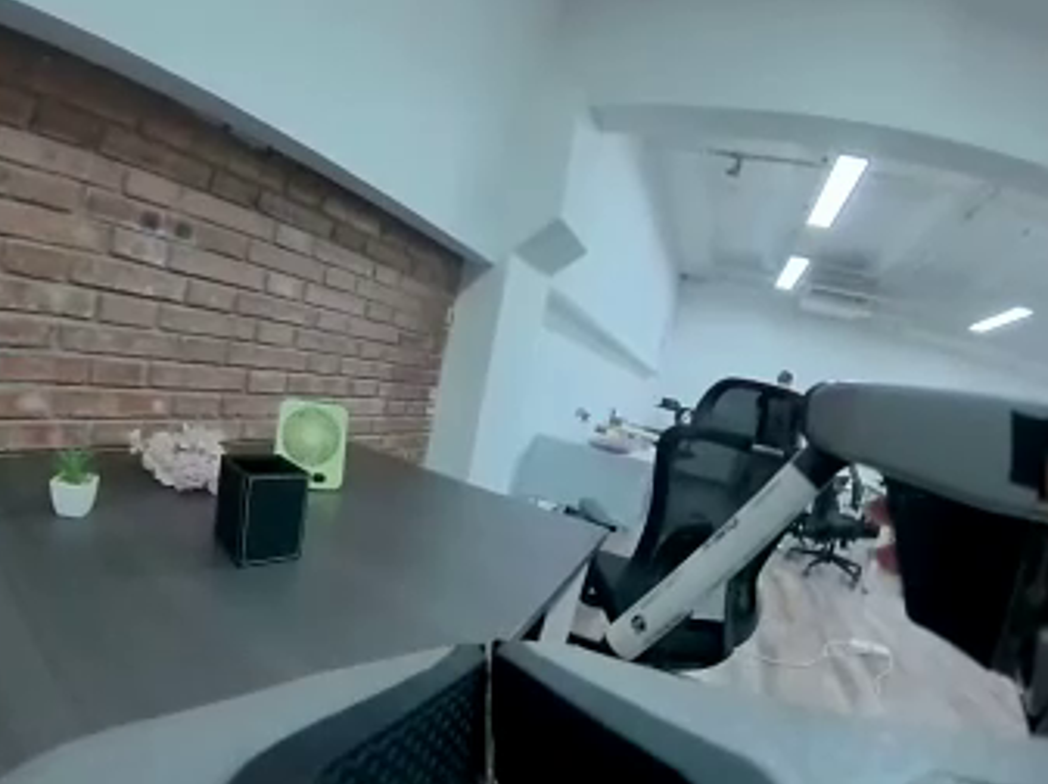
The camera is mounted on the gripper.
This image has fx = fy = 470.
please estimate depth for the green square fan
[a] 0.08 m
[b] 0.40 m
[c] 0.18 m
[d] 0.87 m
d

